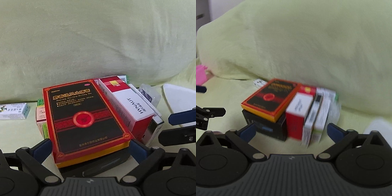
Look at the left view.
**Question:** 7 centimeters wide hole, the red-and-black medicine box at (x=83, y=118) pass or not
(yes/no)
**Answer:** no

